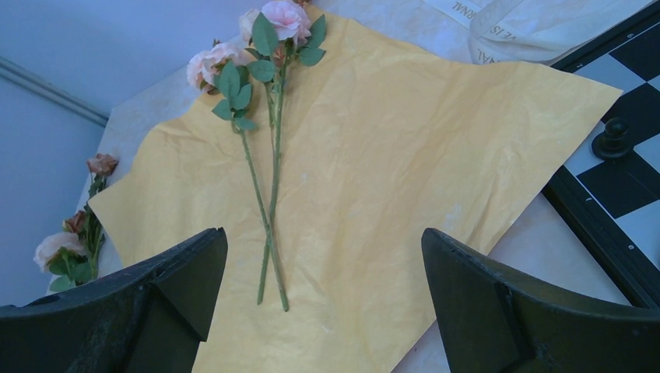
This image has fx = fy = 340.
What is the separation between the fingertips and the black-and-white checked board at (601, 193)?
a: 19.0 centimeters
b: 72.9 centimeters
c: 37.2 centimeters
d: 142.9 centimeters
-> a
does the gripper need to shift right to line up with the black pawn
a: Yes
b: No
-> a
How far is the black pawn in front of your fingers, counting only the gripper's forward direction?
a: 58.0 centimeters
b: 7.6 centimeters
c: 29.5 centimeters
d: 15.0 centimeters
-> b
